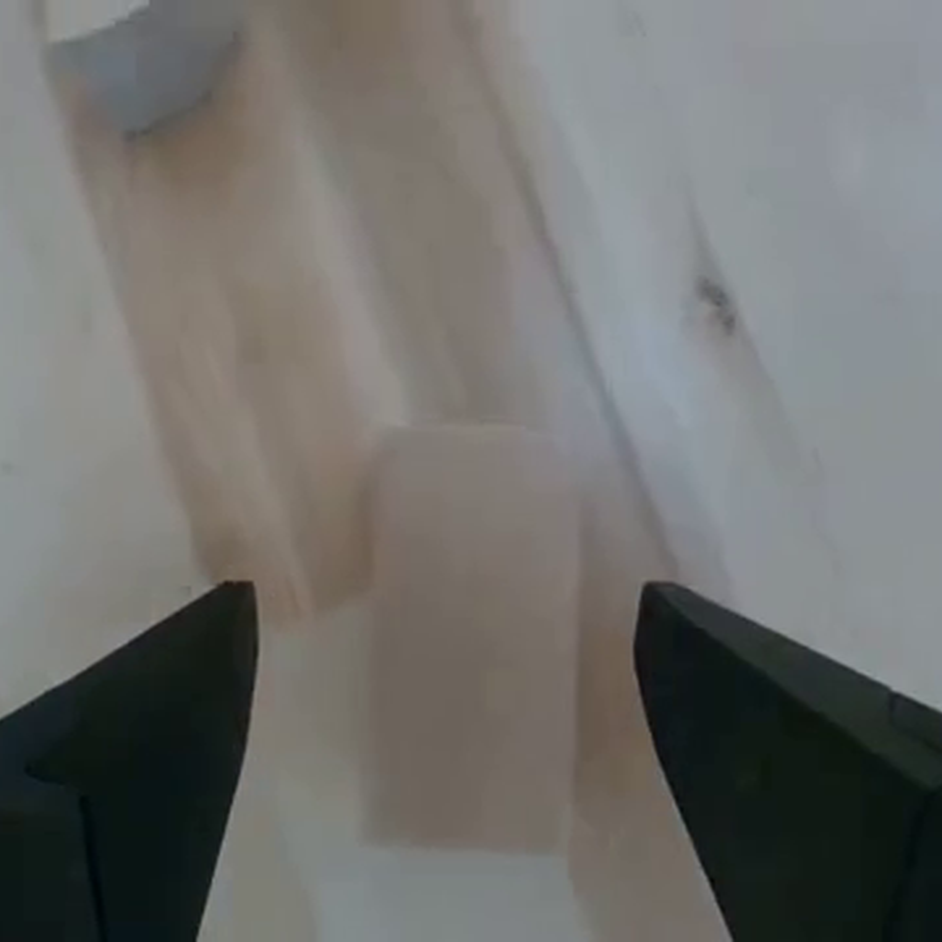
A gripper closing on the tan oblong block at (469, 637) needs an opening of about 3.5 cm.
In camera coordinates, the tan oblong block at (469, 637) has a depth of 14.3 cm.
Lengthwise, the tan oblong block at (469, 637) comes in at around 7.0 cm.
